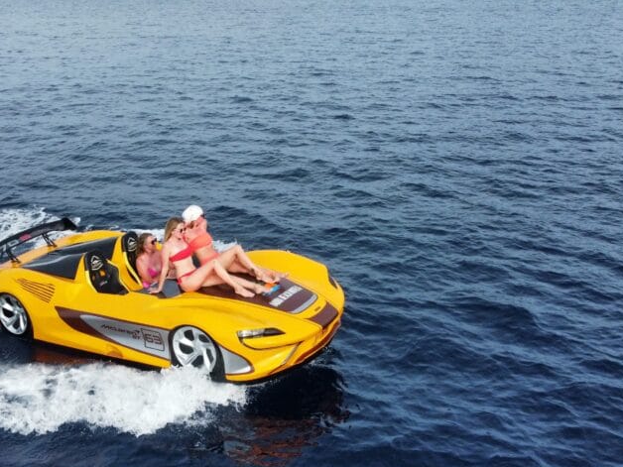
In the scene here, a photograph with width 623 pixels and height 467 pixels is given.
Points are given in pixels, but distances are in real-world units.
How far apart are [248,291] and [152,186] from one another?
10.2 meters

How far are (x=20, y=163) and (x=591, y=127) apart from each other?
19.6m

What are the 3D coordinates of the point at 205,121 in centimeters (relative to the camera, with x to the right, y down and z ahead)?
(-413, -439, 2716)

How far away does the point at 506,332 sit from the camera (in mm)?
12251

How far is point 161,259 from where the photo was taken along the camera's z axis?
1112 centimetres

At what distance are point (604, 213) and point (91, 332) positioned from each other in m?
12.9

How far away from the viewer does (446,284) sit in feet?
45.9

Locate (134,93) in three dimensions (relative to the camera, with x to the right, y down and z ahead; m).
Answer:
(-8.32, -6.59, 32.32)

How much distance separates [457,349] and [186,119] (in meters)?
18.6

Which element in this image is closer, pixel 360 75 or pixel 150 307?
pixel 150 307

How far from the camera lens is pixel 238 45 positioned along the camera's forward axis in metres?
51.0

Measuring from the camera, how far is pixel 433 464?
894cm

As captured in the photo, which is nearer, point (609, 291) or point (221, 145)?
point (609, 291)

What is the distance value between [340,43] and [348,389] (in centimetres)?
4410

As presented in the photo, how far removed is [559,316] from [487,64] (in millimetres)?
29238

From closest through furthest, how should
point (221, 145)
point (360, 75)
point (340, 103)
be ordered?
point (221, 145)
point (340, 103)
point (360, 75)

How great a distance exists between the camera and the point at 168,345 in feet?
32.5

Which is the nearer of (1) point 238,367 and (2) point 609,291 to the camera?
(1) point 238,367

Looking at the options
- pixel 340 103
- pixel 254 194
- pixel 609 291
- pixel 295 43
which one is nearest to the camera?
pixel 609 291

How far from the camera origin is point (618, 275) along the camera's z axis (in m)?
14.5

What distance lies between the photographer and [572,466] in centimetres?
904

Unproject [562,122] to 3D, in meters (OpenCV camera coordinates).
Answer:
(9.06, -4.04, 26.54)

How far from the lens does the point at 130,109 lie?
95.3 ft
